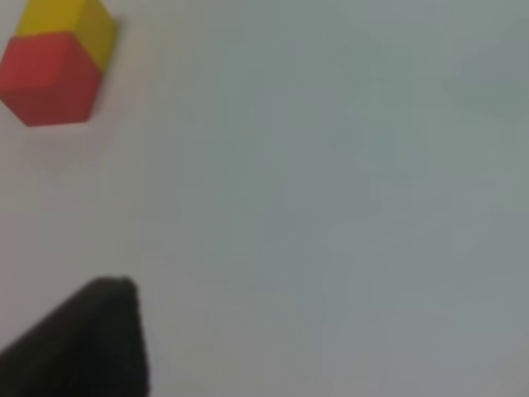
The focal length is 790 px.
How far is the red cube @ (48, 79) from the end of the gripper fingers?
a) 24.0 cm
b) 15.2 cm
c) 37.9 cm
c

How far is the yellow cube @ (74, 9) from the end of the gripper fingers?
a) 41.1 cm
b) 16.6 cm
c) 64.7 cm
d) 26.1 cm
a

